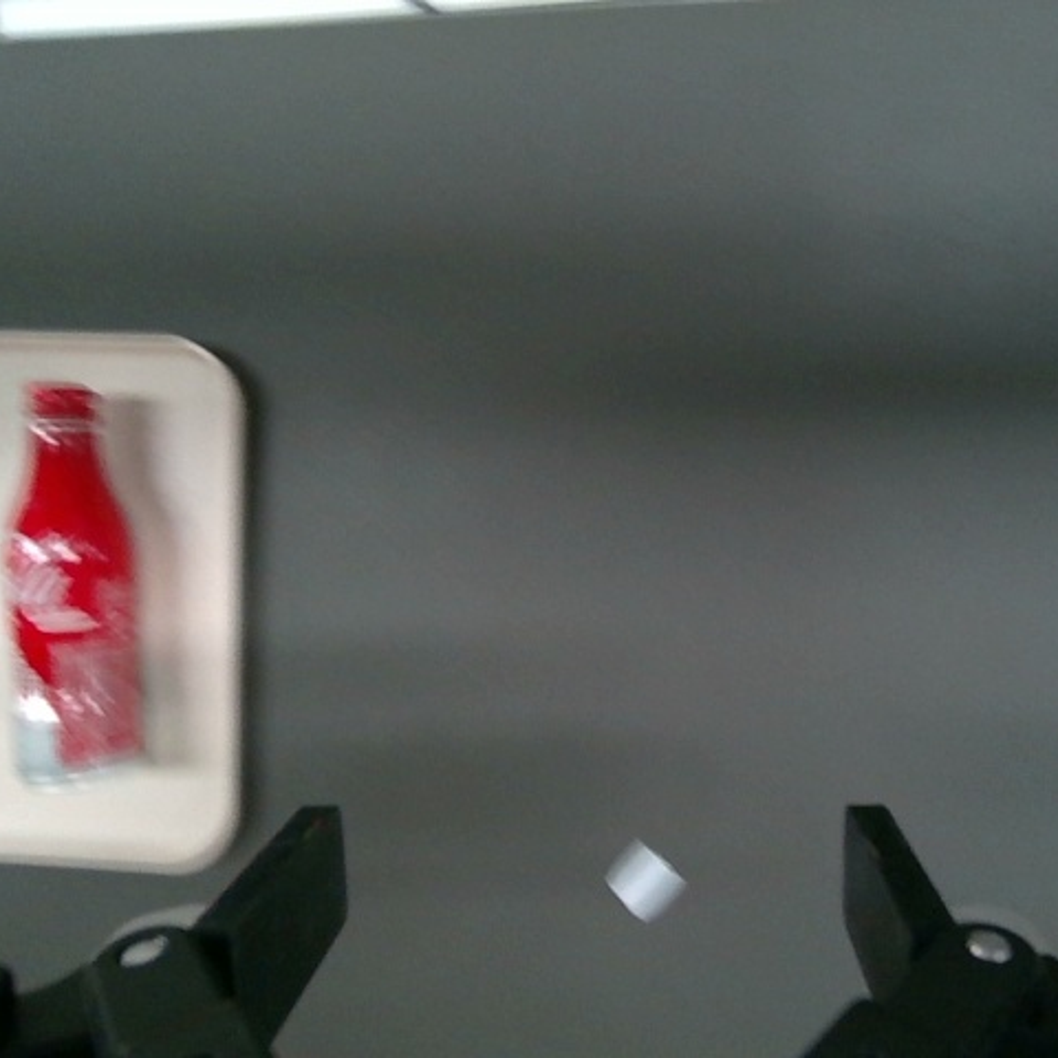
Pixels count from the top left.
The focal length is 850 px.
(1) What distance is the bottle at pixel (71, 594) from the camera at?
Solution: 38.6 cm.
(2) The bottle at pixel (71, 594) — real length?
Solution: 18.4 cm.
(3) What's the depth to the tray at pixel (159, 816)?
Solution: 42.6 cm.
